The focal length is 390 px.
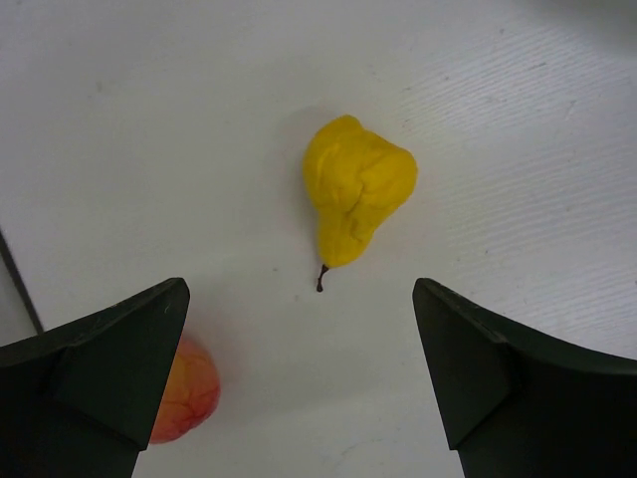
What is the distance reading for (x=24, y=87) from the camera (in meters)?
0.28

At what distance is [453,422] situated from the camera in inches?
4.26

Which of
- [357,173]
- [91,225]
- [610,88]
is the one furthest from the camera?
[91,225]

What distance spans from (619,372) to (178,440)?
32.8 cm

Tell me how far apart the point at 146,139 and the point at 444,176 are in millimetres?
204

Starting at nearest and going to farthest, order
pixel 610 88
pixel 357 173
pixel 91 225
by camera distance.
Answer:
pixel 357 173
pixel 610 88
pixel 91 225

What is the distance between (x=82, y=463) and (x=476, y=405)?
0.302 feet

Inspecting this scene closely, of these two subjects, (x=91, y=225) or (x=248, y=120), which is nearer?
(x=248, y=120)

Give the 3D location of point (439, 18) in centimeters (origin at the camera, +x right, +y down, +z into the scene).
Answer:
(7.8, -13.7, 23.2)

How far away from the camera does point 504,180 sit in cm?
24.2

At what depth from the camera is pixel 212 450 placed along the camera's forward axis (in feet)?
1.00

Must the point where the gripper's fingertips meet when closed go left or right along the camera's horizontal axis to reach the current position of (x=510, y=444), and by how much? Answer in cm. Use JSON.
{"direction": "right", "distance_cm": 4.4}

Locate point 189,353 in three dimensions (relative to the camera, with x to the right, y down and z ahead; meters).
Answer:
(-0.082, 0.073, 0.262)

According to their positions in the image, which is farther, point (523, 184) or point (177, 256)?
point (177, 256)

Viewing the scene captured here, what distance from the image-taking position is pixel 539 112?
0.764 feet

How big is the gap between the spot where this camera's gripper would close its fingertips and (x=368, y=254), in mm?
121

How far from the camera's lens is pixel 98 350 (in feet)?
0.30

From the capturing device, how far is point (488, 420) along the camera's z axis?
0.282 ft

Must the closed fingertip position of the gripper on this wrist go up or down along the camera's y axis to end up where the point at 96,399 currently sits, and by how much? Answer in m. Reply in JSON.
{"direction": "down", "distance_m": 0.020}

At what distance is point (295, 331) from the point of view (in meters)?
0.28

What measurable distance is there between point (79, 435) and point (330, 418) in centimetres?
22.8

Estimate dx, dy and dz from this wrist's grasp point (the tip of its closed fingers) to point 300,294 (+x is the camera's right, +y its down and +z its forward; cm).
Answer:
(-0.3, 1.8, 12.4)

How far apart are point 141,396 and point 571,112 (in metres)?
0.27

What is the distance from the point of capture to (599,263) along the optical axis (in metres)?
0.24

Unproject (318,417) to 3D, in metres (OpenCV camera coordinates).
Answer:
(0.005, 0.128, 0.287)

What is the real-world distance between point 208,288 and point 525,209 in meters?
0.22

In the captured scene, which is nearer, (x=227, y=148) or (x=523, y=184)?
(x=523, y=184)
